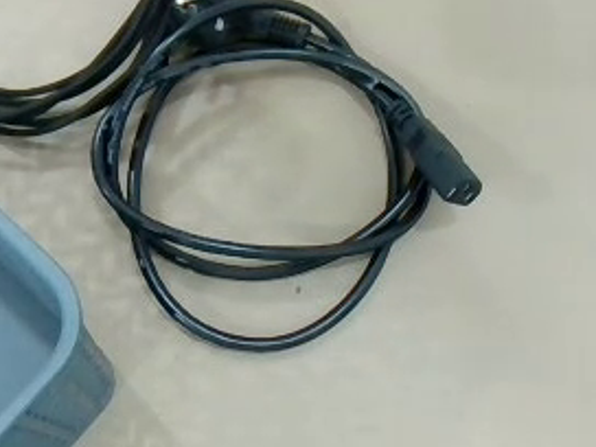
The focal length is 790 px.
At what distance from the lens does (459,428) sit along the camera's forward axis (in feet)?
1.15

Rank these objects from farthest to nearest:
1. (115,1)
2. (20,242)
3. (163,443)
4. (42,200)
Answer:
(115,1), (42,200), (163,443), (20,242)

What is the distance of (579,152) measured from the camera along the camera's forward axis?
400mm

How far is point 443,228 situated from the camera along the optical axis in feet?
1.25

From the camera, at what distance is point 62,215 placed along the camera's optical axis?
0.38m

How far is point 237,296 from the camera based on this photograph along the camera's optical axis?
0.37 meters

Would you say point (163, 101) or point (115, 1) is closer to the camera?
point (163, 101)

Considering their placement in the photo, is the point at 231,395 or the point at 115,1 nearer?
the point at 231,395

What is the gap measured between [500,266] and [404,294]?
0.166ft

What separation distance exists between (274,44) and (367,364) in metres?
0.17

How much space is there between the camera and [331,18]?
41.7 cm

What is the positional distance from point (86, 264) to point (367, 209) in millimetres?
137

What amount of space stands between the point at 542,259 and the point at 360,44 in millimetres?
144

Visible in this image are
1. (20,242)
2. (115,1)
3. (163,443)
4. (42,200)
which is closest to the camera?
(20,242)

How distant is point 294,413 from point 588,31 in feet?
0.88

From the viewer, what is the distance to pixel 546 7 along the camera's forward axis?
0.43m

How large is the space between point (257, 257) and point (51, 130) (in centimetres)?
12.2

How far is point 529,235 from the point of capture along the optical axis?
383 mm

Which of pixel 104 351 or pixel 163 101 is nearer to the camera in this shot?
pixel 104 351

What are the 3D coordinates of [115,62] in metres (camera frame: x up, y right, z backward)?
(0.083, -0.090, -0.388)

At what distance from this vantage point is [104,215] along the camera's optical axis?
376 mm

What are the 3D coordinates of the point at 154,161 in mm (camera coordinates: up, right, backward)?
(31, -70, -386)

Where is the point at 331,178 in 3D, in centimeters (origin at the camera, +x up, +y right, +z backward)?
(2.2, 1.7, -38.7)
